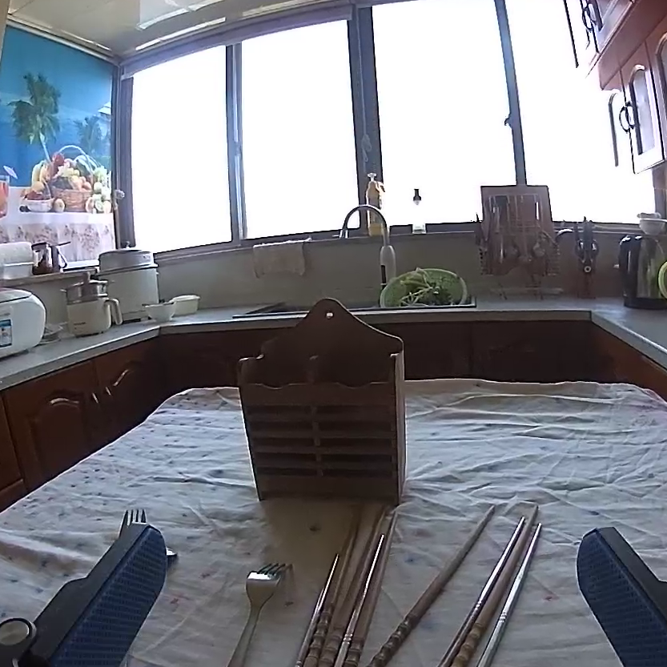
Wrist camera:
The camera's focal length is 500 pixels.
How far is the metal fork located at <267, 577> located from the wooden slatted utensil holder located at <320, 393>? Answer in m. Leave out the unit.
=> 0.172
